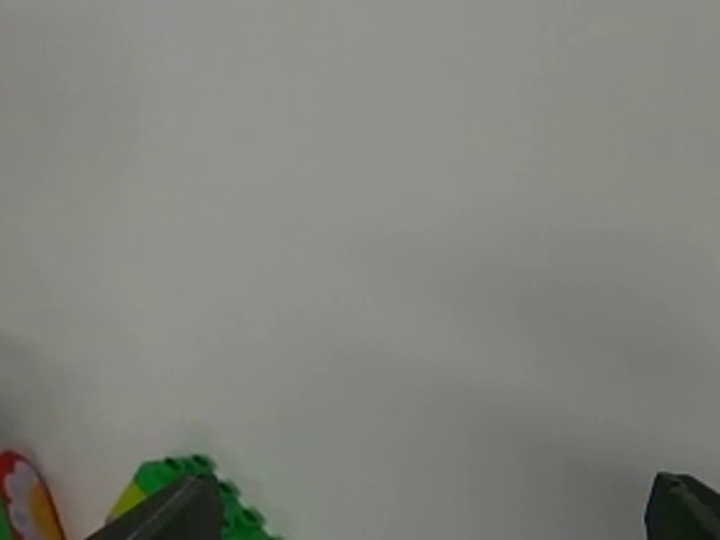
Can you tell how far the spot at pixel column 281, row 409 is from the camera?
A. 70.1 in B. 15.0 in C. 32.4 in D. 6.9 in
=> B. 15.0 in
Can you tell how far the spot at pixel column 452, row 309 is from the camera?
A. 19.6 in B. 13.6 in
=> B. 13.6 in
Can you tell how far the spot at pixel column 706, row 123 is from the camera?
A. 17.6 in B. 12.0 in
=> B. 12.0 in
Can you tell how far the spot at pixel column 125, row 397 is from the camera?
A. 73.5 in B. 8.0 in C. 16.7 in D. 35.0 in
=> C. 16.7 in
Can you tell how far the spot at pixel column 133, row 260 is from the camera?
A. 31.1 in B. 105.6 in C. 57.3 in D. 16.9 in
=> D. 16.9 in
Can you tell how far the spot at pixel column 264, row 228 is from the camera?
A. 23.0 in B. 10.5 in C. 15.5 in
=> C. 15.5 in
